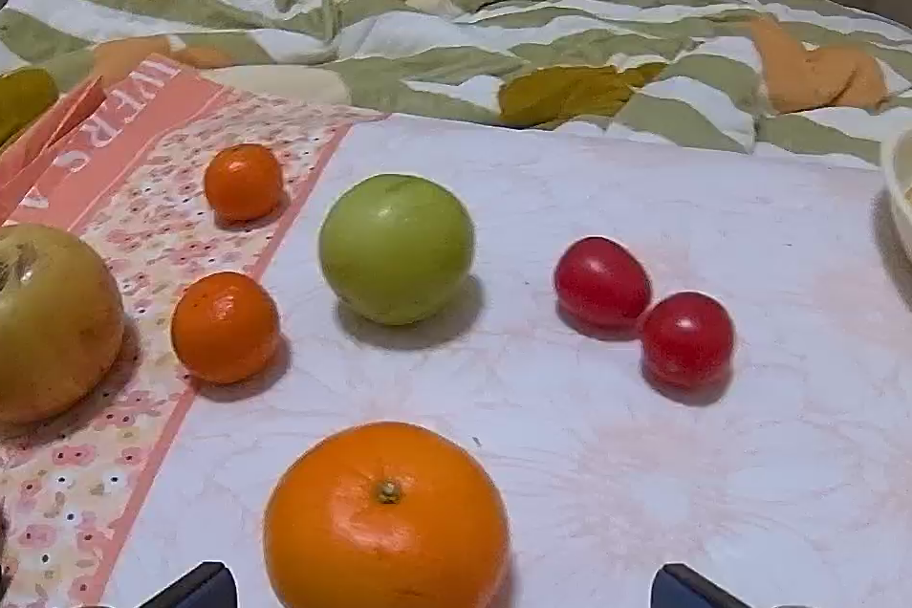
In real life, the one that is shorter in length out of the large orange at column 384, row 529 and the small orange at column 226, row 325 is the small orange.
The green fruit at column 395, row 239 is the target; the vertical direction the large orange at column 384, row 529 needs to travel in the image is up.
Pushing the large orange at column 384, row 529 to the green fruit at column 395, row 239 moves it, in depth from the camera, farther
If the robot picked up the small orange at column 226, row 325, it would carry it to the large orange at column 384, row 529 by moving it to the right in the frame.
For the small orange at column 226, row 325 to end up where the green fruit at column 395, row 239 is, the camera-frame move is 5.4 cm right, 2.7 cm up and 0.2 cm forward.
